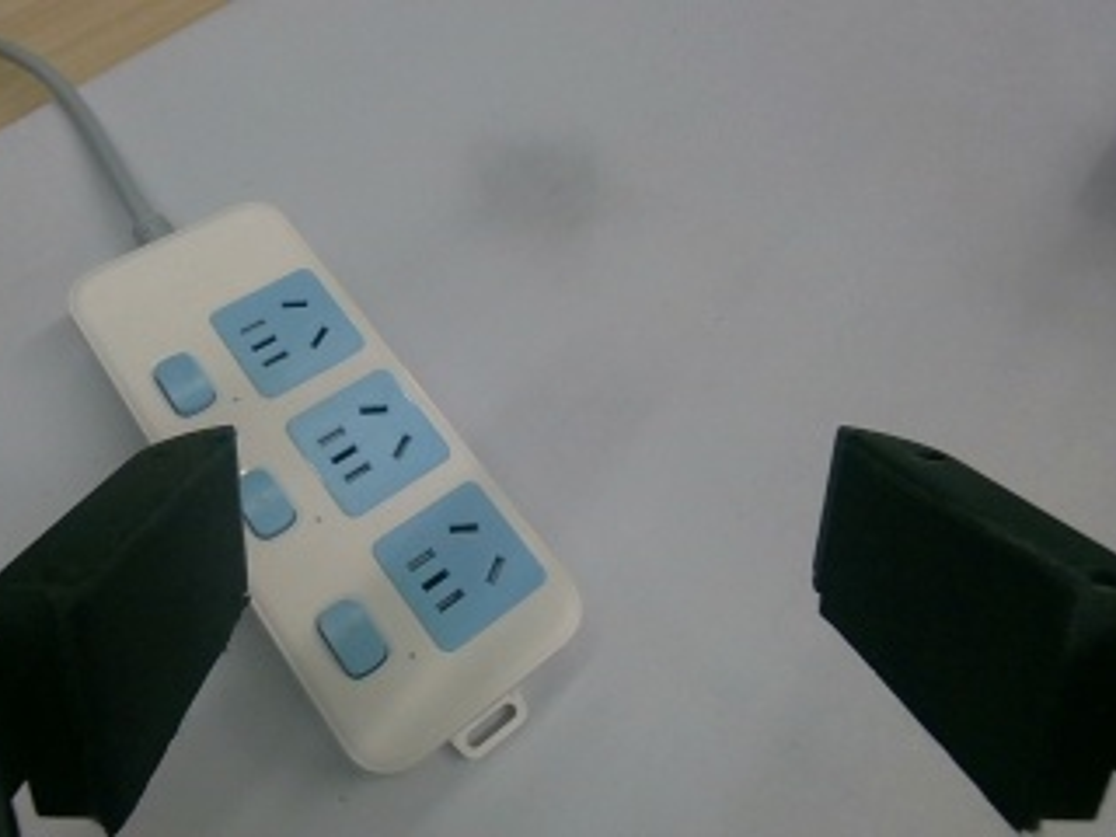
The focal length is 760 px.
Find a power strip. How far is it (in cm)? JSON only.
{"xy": [416, 591], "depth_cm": 19.2}
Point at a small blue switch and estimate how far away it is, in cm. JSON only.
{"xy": [347, 629], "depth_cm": 18.4}
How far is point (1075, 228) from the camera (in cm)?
32.2
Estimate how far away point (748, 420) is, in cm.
26.1
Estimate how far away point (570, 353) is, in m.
0.264
